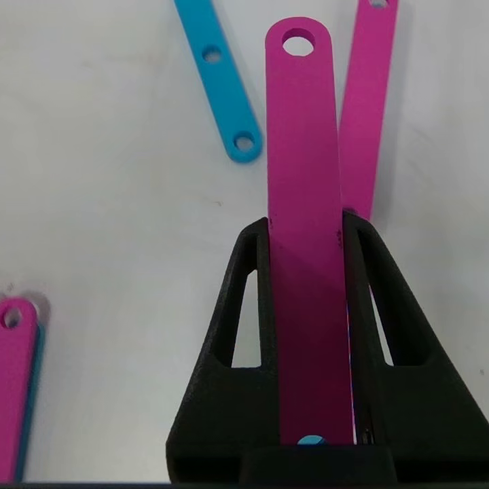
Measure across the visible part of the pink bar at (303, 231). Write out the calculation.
Real size ≈ 1.9 cm
Endpoints: (269, 233), (340, 229)
Apparent size = √((340 − 269)² + (233 − 229)²) = 71 px
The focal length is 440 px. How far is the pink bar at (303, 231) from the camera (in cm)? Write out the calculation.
Distance = focal length × real size ÷ apparent size = 440 × 1.9 ÷ 71 = 11.8 cm
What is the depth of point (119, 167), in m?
0.214
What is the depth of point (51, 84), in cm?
22.6
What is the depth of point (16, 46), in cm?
23.2
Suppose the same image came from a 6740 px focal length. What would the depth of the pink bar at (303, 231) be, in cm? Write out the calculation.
Distance = focal length × real size ÷ apparent size = 6740 × 1.9 ÷ 71 = 180.4 cm
